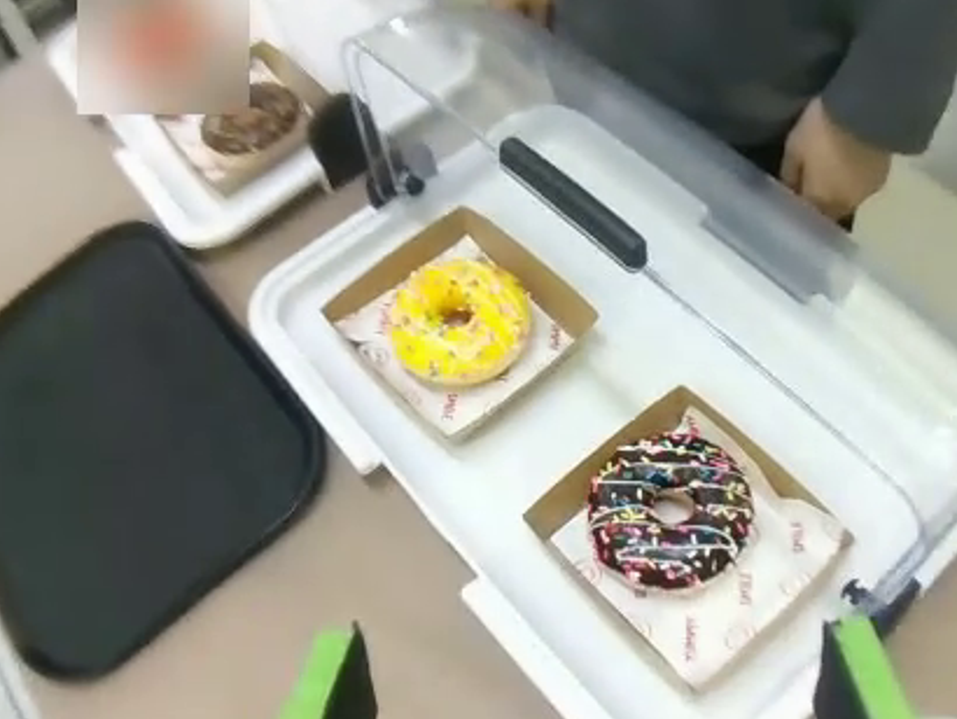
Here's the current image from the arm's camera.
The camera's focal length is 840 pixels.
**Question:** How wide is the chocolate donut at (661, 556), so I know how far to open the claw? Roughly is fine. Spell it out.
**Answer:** ninety millimetres

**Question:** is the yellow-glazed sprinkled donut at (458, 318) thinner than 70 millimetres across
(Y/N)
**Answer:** N

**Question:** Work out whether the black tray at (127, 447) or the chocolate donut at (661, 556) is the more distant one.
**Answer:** the black tray

